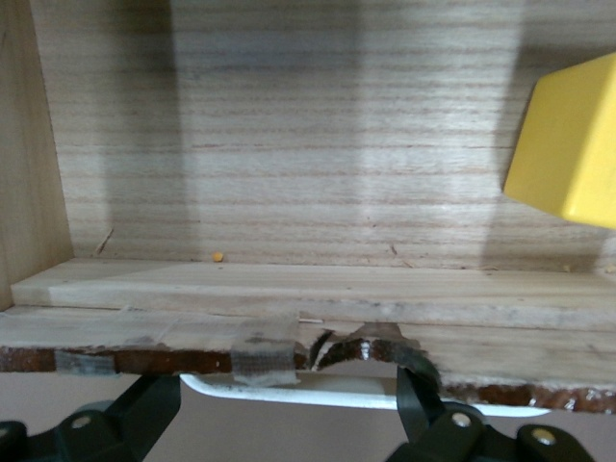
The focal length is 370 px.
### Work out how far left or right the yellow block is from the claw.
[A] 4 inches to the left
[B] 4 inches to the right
B

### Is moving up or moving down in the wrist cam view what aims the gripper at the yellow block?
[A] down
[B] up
B

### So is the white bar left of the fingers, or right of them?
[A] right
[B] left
A

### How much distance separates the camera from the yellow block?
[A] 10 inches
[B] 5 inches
B

